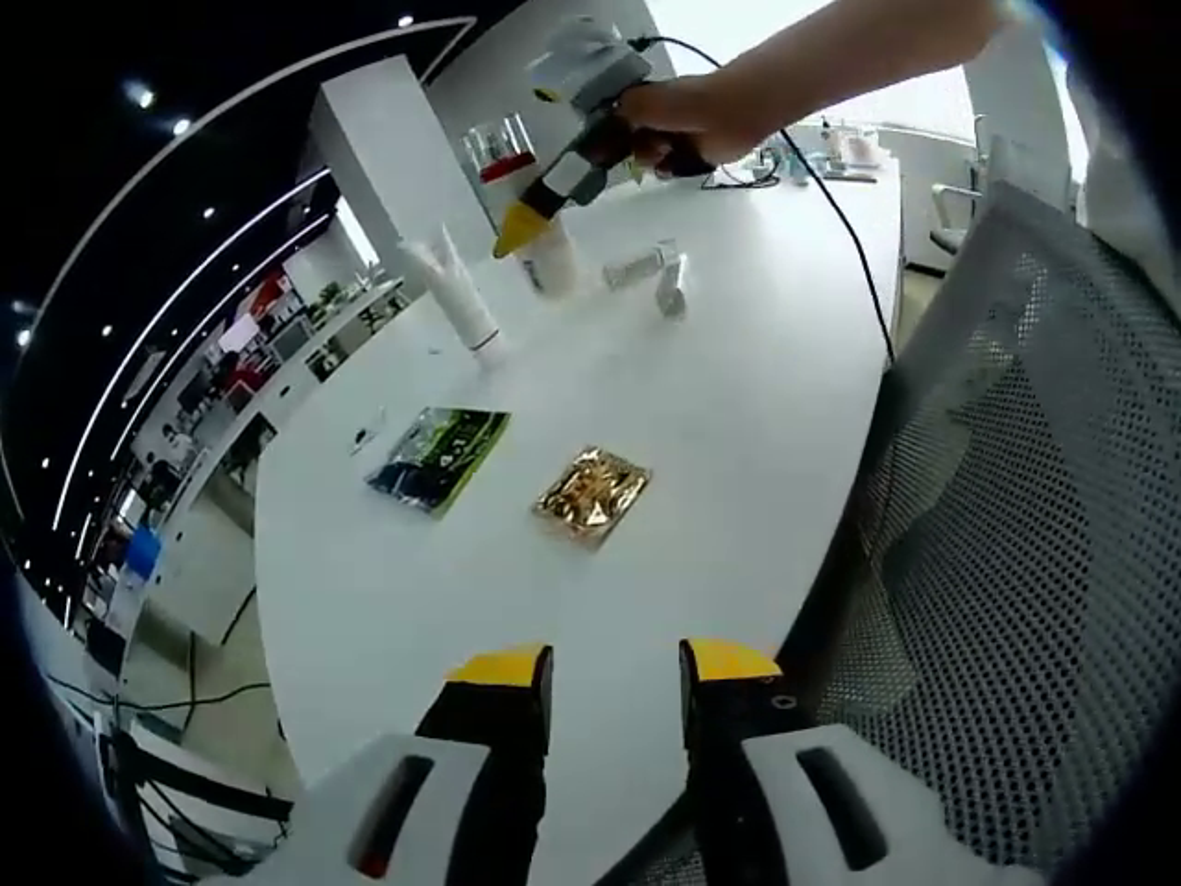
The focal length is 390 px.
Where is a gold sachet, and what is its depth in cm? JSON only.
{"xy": [593, 493], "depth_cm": 25.1}
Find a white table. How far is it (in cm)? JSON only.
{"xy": [739, 423], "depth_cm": 25.0}
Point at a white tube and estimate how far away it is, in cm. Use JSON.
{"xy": [458, 288], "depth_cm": 36.7}
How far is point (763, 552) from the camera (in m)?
0.19
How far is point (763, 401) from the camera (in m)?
0.26
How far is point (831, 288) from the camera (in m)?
0.33
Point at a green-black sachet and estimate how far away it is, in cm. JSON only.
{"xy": [438, 458], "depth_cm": 34.2}
